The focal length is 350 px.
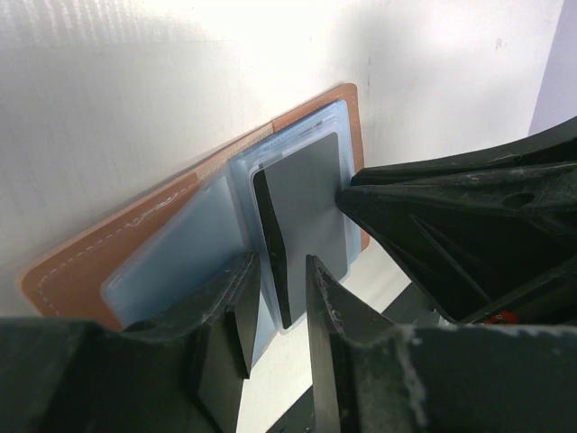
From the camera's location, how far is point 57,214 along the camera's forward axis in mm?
98

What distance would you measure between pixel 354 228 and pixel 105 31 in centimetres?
16.0

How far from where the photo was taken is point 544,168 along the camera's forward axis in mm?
124

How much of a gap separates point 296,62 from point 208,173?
0.06 meters

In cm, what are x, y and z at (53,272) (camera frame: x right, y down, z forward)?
(-6.7, 1.6, 10.0)

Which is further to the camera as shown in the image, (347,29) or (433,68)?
(433,68)

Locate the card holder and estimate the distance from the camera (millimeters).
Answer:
[72, 275], 103 millimeters

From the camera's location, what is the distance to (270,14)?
0.426ft

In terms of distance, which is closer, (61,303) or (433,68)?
(61,303)

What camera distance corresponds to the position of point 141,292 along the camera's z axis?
0.12 m

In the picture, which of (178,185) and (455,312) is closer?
(178,185)

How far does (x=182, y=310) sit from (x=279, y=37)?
0.11 meters

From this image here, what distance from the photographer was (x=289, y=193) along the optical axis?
0.523 feet

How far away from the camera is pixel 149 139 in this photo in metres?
0.11

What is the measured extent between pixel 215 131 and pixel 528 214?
0.11m

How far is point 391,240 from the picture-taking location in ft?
0.55

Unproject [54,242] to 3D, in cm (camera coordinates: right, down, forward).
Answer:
(-6.6, 0.7, 10.0)

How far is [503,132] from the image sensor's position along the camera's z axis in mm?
448
